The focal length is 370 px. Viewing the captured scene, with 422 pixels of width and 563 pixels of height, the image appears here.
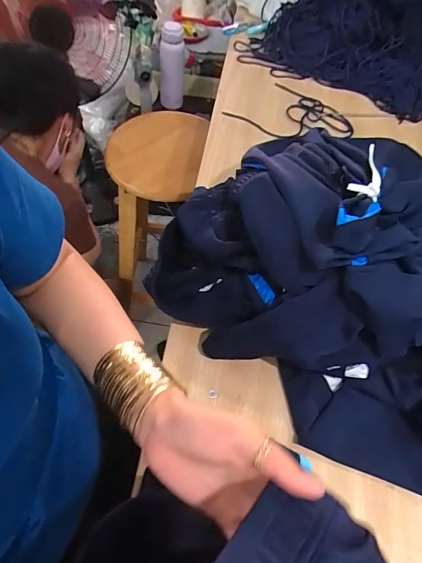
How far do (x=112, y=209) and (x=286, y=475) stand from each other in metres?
1.552

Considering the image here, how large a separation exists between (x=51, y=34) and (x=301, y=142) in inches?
33.28

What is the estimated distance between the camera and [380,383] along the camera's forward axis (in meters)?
0.467

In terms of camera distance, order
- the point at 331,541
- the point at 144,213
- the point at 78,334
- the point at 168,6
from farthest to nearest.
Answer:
the point at 168,6, the point at 144,213, the point at 78,334, the point at 331,541

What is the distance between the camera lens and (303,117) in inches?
29.96

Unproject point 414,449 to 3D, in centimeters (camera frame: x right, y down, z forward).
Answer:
(23.7, 19.5, 43.3)

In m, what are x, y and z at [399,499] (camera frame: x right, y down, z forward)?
(0.209, 0.241, 0.414)

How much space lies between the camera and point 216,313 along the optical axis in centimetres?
47.5

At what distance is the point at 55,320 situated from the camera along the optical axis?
1.082ft

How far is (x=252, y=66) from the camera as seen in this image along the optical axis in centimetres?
86.8

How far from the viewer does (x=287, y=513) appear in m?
0.215

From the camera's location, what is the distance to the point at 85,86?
3.181 ft

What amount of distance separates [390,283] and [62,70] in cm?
78.4

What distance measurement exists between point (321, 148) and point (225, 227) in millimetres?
197

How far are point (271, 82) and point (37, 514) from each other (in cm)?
89.9

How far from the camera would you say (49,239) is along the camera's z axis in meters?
0.330

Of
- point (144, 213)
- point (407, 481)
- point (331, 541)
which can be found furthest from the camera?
point (144, 213)

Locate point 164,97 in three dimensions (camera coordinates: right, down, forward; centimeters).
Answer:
(-17.3, -68.5, 139.0)

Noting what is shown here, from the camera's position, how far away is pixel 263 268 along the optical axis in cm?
44.5

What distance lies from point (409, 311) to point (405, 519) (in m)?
0.229

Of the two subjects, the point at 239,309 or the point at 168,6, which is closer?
the point at 239,309

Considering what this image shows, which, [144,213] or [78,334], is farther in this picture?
[144,213]

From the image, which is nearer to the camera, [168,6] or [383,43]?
[383,43]
